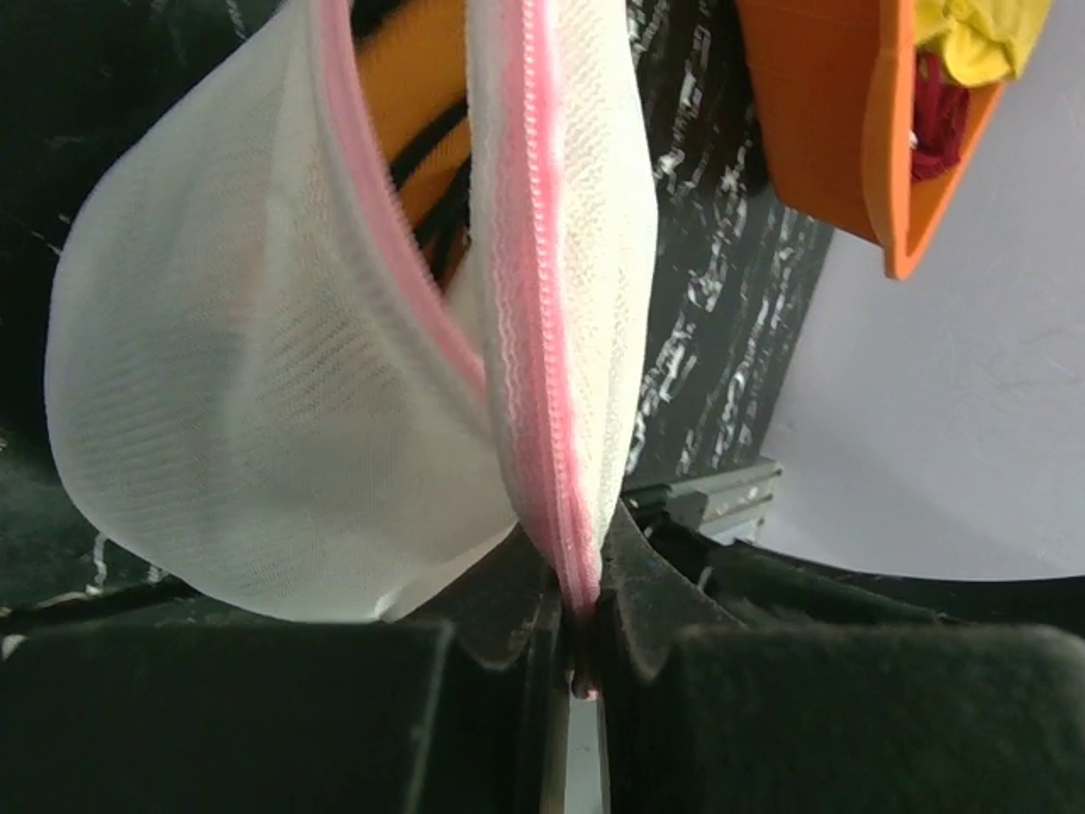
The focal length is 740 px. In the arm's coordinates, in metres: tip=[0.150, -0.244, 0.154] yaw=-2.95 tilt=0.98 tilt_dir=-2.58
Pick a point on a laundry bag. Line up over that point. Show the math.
Laundry bag: pixel (217, 465)
Where the gripper would land: (199, 324)
Error right in the image ≈ -0.040 m (as if seen from straight overhead; perspective puts the point's pixel right of the landing spot)
Error up in the image ≈ 0.005 m (as if seen from straight overhead; perspective puts the point's pixel below the landing spot)
Image right, in the arm's axes = (cos(yaw), sin(yaw)) = (cos(-2.95), sin(-2.95)) = (-0.982, -0.190)
Image up, in the arm's axes = (-sin(yaw), cos(yaw)) = (0.190, -0.982)
Move = error right × image right + error up × image up = -0.040 × (-0.982, -0.190) + 0.005 × (0.190, -0.982) = (0.040, 0.003) m
New position = tip + move = (0.150, -0.244) + (0.040, 0.003) = (0.190, -0.241) m
Distance to move = √(0.040² + 0.003²) = 0.040 m
Lined up before moving (within 0.02 m)? 0.040 ≥ 0.02, so no
